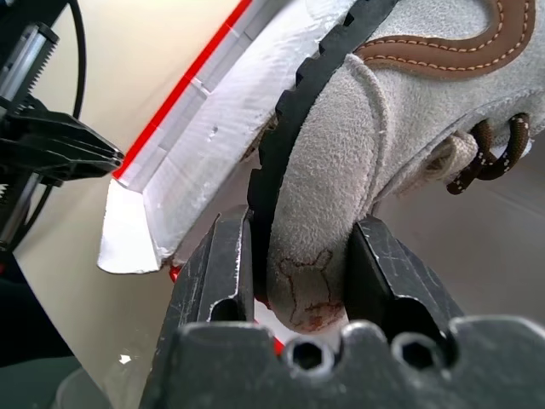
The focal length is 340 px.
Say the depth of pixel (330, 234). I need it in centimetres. about 7.8 centimetres
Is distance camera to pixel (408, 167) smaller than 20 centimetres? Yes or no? yes
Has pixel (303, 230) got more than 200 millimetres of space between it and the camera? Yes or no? no
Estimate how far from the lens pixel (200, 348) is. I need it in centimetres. about 4.9 centimetres
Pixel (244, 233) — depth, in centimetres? about 7.7 centimetres
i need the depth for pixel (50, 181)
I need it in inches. about 7.3 inches
